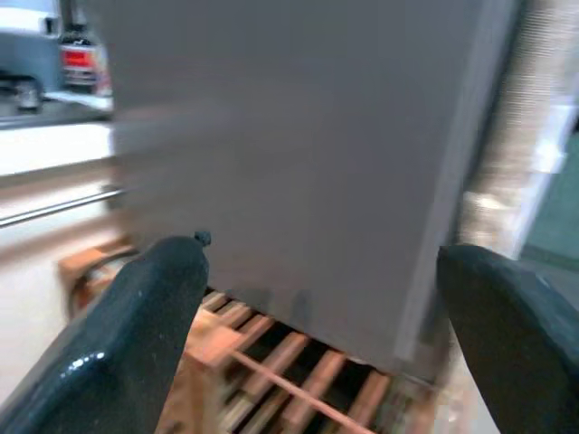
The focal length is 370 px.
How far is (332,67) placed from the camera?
0.258 m

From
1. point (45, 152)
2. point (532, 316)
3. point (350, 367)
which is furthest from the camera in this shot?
point (45, 152)

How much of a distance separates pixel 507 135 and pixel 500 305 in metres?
0.193

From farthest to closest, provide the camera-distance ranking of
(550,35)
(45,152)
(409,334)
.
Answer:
(45,152)
(409,334)
(550,35)

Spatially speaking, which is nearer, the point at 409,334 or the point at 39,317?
the point at 409,334

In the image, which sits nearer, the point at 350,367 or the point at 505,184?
the point at 505,184

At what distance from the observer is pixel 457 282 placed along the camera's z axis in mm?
89

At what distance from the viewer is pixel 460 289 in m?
0.087

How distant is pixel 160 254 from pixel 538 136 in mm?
233

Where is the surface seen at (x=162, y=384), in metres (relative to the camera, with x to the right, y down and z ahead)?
(-0.026, 0.033, 0.073)

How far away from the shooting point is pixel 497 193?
24.0cm

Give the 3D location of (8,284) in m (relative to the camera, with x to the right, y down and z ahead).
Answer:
(-0.359, 0.084, 0.463)

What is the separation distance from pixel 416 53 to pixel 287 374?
1.007ft

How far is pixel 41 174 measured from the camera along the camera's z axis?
453 millimetres

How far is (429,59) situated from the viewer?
0.743 ft

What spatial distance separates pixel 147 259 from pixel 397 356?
293 millimetres

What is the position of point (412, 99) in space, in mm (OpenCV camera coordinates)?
(78, -77, 239)

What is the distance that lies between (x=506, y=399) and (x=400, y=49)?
0.216 metres

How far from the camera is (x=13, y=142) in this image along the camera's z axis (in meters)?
0.433

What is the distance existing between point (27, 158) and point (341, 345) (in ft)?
1.364

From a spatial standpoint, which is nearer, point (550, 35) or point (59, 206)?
point (550, 35)

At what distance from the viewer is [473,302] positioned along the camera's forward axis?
8.1 cm

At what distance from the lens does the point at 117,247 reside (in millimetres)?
500
